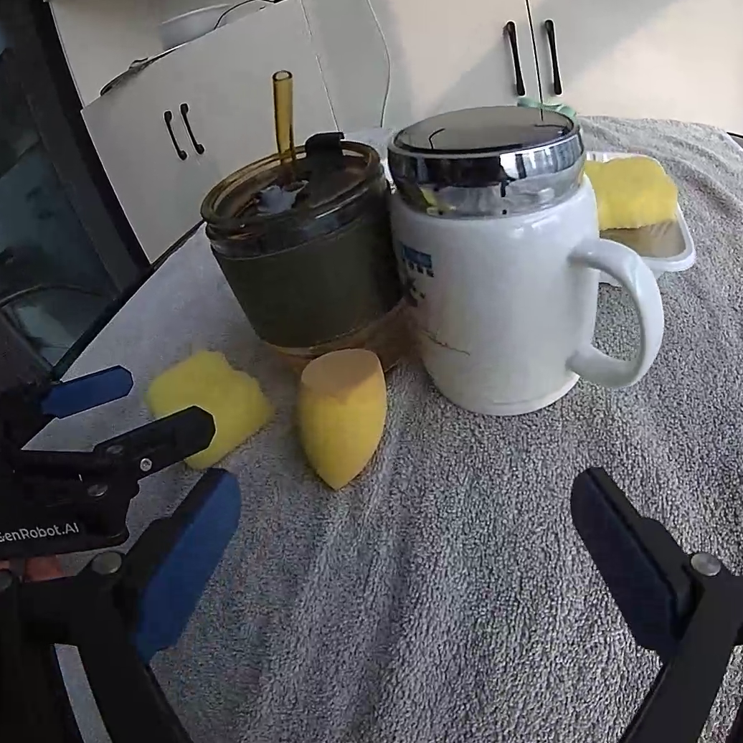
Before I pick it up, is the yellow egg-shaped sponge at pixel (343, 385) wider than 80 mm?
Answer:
Nope.
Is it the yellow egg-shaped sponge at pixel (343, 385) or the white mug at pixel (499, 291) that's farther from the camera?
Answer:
The yellow egg-shaped sponge.
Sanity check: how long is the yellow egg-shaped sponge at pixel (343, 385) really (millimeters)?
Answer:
58 mm.
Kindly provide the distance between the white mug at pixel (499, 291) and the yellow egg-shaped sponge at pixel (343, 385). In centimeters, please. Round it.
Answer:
7 cm.
